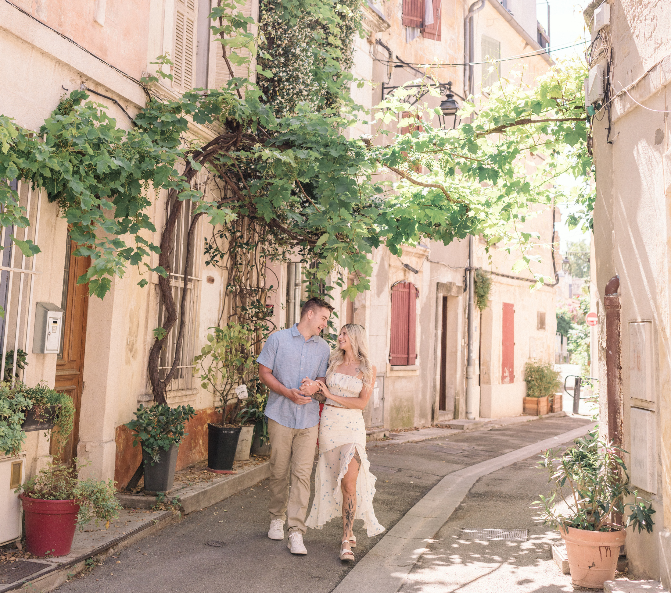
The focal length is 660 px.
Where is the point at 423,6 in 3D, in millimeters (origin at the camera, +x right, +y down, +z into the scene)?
(1822, -6036, 13781)

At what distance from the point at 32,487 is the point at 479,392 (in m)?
12.1

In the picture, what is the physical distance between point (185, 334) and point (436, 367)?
783 cm

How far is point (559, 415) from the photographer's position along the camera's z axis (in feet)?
58.5

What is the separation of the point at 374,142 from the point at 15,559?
939 centimetres

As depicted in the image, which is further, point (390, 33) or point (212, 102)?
point (390, 33)

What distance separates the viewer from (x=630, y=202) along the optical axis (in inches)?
187

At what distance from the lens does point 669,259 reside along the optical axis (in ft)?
13.8

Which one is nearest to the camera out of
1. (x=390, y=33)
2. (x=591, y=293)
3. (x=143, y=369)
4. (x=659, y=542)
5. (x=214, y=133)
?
(x=659, y=542)

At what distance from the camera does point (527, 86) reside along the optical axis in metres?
6.27

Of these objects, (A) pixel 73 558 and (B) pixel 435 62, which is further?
(B) pixel 435 62

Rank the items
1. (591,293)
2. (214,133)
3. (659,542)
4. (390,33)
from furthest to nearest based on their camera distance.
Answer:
(591,293)
(390,33)
(214,133)
(659,542)

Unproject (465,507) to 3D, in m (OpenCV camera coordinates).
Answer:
(1.35, 2.20, 6.89)

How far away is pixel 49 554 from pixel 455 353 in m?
11.4

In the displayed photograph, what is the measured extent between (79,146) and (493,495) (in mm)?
5648

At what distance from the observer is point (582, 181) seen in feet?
26.5

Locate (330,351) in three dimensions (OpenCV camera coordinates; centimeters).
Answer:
(-4, 47, 566)

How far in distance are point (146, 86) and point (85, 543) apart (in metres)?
3.98

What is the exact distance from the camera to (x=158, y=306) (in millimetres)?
6816

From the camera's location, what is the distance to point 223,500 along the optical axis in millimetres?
6434

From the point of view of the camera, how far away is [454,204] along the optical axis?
765cm

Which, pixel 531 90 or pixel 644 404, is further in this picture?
pixel 531 90

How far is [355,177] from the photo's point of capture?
6.04 m
